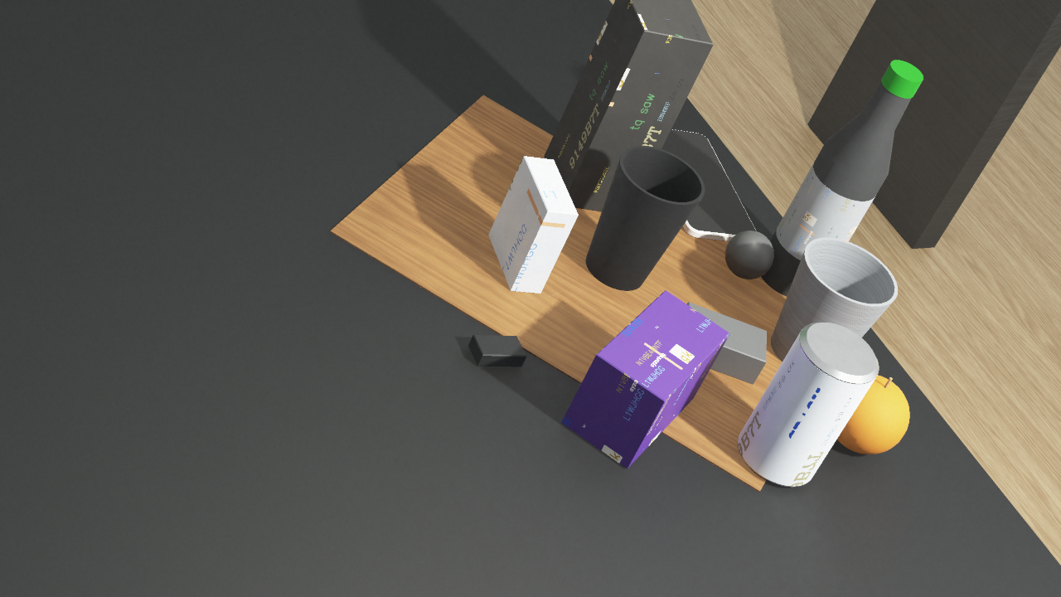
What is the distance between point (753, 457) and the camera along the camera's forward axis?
5.031 feet

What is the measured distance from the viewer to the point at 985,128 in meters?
3.01

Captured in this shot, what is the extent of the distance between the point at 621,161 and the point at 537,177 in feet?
0.25

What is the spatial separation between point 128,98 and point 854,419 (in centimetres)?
64.3

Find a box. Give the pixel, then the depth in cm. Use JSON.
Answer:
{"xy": [644, 378], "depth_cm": 145.8}

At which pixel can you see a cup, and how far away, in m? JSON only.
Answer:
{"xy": [826, 304], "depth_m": 1.610}

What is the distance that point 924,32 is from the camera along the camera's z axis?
310.3 centimetres

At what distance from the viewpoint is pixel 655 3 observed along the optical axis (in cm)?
165.6

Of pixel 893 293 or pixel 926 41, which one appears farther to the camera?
pixel 926 41

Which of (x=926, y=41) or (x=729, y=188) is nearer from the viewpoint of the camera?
(x=729, y=188)

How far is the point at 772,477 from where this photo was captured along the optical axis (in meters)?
1.53

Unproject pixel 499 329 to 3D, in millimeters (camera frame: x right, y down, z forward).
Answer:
(-25, 25, 1562)

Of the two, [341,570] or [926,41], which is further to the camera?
[926,41]

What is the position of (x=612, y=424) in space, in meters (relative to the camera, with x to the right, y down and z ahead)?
(0.061, 0.094, 1.479)

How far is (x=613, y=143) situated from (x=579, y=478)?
0.35m

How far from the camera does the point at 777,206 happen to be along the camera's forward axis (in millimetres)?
3109

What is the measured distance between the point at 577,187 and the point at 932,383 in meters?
1.32

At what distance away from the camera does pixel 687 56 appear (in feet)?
5.39

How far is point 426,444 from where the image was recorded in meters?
1.43
